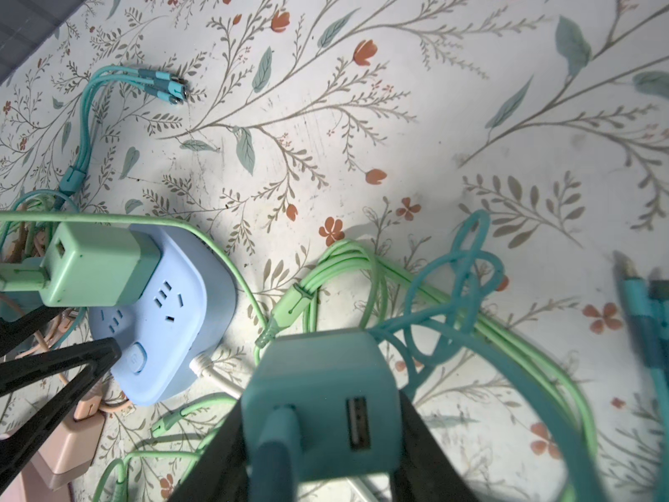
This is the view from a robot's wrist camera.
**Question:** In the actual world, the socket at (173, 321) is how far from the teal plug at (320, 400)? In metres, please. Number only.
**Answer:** 0.139

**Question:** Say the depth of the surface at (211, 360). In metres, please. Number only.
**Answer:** 0.194

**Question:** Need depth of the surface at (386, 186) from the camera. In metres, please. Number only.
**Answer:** 0.161

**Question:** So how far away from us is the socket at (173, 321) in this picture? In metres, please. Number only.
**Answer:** 0.171

